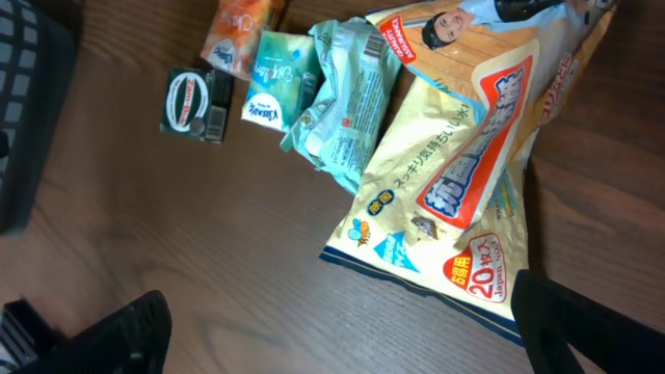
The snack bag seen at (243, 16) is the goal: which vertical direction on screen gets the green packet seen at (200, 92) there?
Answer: up
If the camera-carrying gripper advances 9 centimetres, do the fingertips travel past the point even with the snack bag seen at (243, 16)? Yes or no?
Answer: no
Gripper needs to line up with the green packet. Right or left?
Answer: left
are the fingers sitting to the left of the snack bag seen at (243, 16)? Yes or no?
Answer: no
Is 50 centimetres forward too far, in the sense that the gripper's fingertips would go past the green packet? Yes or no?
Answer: yes
